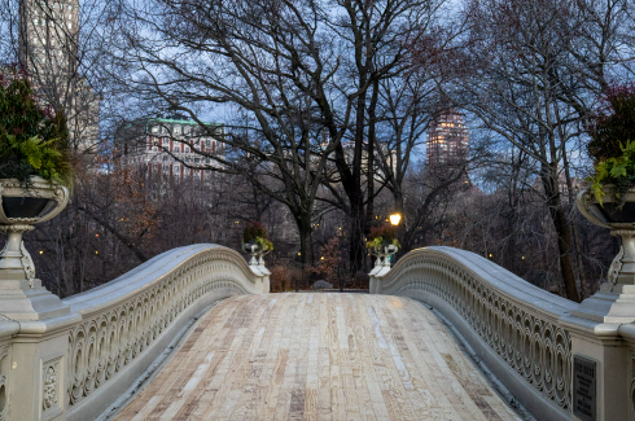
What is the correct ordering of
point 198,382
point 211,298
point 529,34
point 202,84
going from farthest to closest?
point 202,84
point 529,34
point 211,298
point 198,382

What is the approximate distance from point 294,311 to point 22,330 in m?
6.67

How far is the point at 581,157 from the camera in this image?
649 inches

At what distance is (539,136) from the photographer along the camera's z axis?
1666 cm

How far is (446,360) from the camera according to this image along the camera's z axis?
24.9ft

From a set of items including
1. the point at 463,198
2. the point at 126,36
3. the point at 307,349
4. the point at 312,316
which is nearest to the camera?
the point at 307,349

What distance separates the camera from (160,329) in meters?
8.24

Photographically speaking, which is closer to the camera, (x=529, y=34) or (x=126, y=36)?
(x=529, y=34)

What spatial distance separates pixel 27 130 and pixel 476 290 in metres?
5.93

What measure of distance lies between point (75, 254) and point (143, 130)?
5501mm

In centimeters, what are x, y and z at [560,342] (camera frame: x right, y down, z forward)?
(190, 103, 508)

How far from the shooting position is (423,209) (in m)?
29.0

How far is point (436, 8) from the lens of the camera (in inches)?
972

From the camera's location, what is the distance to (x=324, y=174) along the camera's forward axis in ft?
95.9

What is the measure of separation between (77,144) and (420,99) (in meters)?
13.9

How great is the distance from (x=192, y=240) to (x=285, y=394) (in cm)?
2624

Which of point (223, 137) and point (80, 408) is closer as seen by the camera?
point (80, 408)

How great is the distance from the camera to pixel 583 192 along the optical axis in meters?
4.60

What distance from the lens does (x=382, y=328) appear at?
9252mm

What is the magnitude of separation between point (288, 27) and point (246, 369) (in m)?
17.7

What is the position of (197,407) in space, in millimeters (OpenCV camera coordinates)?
(-1065, 1753, 5852)

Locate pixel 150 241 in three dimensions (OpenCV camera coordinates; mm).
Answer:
(-7269, 1358, 28730)

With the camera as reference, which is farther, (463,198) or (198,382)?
(463,198)
